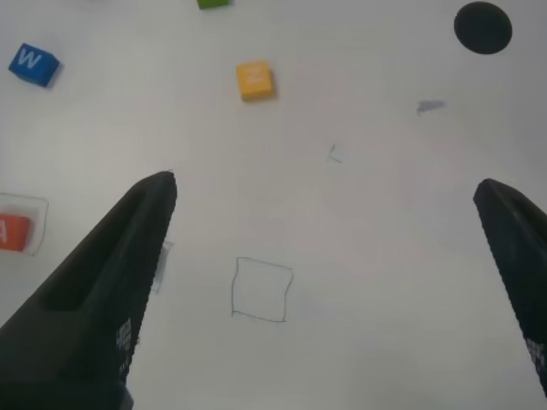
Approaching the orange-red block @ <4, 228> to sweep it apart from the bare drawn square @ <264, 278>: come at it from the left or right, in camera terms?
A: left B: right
B
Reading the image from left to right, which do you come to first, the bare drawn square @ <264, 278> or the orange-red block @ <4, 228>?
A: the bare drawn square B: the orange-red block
B
